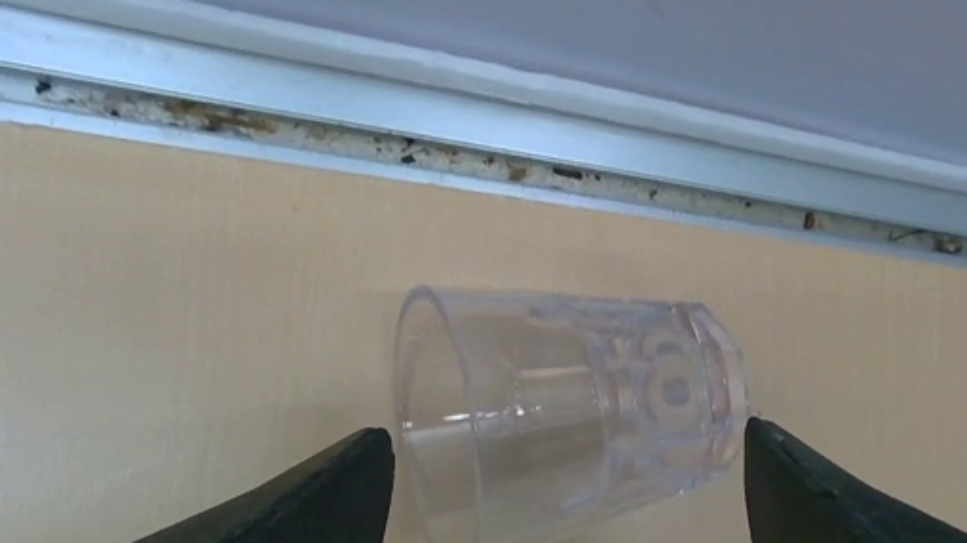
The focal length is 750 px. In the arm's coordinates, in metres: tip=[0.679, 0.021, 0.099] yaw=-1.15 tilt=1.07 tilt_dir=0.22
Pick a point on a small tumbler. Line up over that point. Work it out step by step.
Small tumbler: pixel (557, 414)
Spot straight below the gripper: (519, 446)
Error right in the image ≈ 0.009 m
Error up in the image ≈ 0.008 m
Image right, in the arm's axes = (cos(yaw), sin(yaw)) = (cos(-1.15), sin(-1.15)) = (0.408, -0.913)
Image up, in the arm's axes = (-sin(yaw), cos(yaw)) = (0.913, 0.408)
Move = error right * image right + error up * image up = 0.009 * (0.408, -0.913) + 0.008 * (0.913, 0.408) = (0.011, -0.005) m
Goal = tip + move = (0.679, 0.021) + (0.011, -0.005) = (0.690, 0.016) m
Length of the move = sqrt(0.011^2 + (-0.005)^2) = 0.012 m
Lined up before moving (within 0.02 m)? 0.012 < 0.02, so yes
